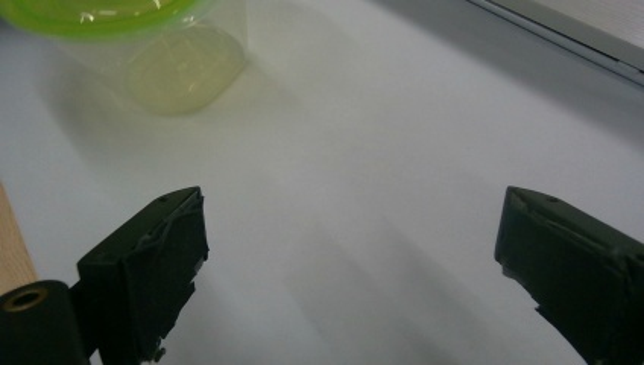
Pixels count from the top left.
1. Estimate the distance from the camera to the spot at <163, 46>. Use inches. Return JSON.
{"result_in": 8.1}
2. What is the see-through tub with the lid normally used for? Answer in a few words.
Storing food or small items
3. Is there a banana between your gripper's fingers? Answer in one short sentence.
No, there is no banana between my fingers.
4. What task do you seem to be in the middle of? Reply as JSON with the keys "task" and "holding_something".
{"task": "unclear, perhaps approaching items on a white surface", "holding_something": false}
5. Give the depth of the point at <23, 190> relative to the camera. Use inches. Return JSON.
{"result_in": 6.2}
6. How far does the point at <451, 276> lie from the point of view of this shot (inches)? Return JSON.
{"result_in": 5.1}
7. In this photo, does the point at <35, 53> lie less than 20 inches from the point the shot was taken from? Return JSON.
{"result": true}
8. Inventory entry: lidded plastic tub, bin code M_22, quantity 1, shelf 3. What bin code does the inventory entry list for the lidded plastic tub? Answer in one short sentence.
The bin code listed is M_22.
